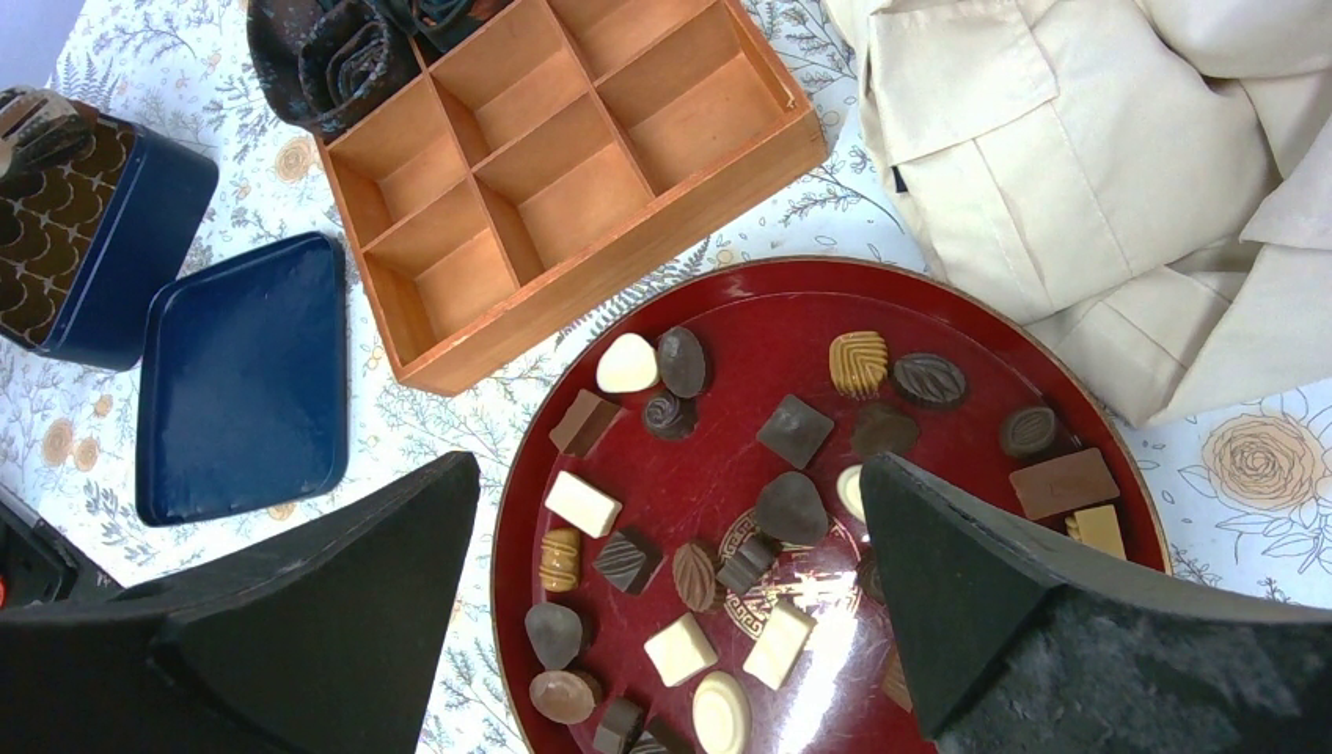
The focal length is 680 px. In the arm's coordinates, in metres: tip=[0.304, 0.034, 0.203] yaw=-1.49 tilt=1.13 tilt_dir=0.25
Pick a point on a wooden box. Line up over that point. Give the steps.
Wooden box: at (608, 124)
Going straight down, the gripper lands at: (802, 506)
Error right in the picture ≈ -0.090 m
Error up in the picture ≈ 0.201 m
Picture right, in the arm's axes = (cos(yaw), sin(yaw)) = (cos(-1.49), sin(-1.49)) = (0.081, -0.997)
Picture up, in the arm's axes = (-sin(yaw), cos(yaw)) = (0.997, 0.081)
Move = error right × picture right + error up × picture up = -0.090 × (0.081, -0.997) + 0.201 × (0.997, 0.081) = (0.193, 0.106) m
Target = tip + move = (0.304, 0.034) + (0.193, 0.106) = (0.497, 0.140) m
Length of the move = √(0.193² + 0.106²) = 0.220 m
Lined up before the move (within 0.02 m)? 0.220 ≥ 0.02, so no
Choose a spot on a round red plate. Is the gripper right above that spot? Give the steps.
Round red plate: at (765, 310)
Going straight down, the gripper lands at: (802, 506)
Error right in the picture ≈ -0.017 m
Error up in the picture ≈ 0.100 m
Picture right, in the arm's axes = (cos(yaw), sin(yaw)) = (cos(-1.49), sin(-1.49)) = (0.081, -0.997)
Picture up, in the arm's axes = (-sin(yaw), cos(yaw)) = (0.997, 0.081)
Move = error right × picture right + error up × picture up = -0.017 × (0.081, -0.997) + 0.100 × (0.997, 0.081) = (0.098, 0.025) m
Target = tip + move = (0.304, 0.034) + (0.098, 0.025) = (0.402, 0.059) m
Length of the move = √(0.098² + 0.025²) = 0.101 m
Lined up (within 0.02 m)? 0.101 ≥ 0.02, so no
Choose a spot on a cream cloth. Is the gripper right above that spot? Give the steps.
Cream cloth: at (1079, 148)
Going straight down, the gripper lands at: (802, 506)
Error right in the picture ≈ 0.126 m
Error up in the picture ≈ 0.144 m
Picture right, in the arm's axes = (cos(yaw), sin(yaw)) = (cos(-1.49), sin(-1.49)) = (0.081, -0.997)
Picture up, in the arm's axes = (-sin(yaw), cos(yaw)) = (0.997, 0.081)
Move = error right × picture right + error up × picture up = 0.126 × (0.081, -0.997) + 0.144 × (0.997, 0.081) = (0.154, -0.114) m
Target = tip + move = (0.304, 0.034) + (0.154, -0.114) = (0.458, -0.080) m
Length of the move = √(0.154² + (-0.114)²) = 0.192 m
Lined up (within 0.02 m)? 0.192 ≥ 0.02, so no
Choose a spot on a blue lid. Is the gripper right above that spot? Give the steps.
Blue lid: at (242, 391)
Going straight down, the gripper lands at: (802, 506)
Error right in the picture ≈ -0.391 m
Error up in the picture ≈ 0.087 m
Picture right, in the arm's axes = (cos(yaw), sin(yaw)) = (cos(-1.49), sin(-1.49)) = (0.081, -0.997)
Picture up, in the arm's axes = (-sin(yaw), cos(yaw)) = (0.997, 0.081)
Move = error right × picture right + error up × picture up = -0.391 × (0.081, -0.997) + 0.087 × (0.997, 0.081) = (0.055, 0.397) m
Target = tip + move = (0.304, 0.034) + (0.055, 0.397) = (0.359, 0.431) m
Length of the move = √(0.055² + 0.397²) = 0.401 m
Lined up (within 0.02 m)? 0.401 ≥ 0.02, so no
